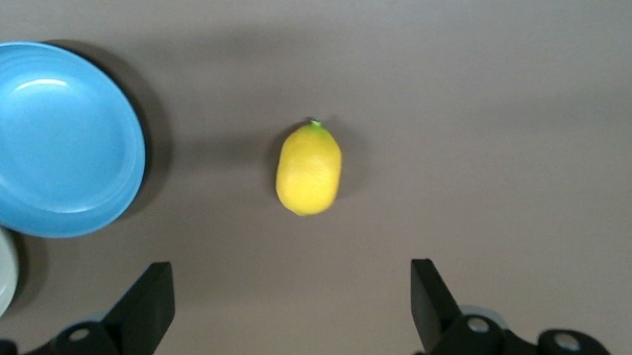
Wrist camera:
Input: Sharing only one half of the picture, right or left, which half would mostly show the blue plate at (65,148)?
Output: left
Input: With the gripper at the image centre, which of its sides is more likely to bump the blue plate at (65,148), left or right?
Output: left
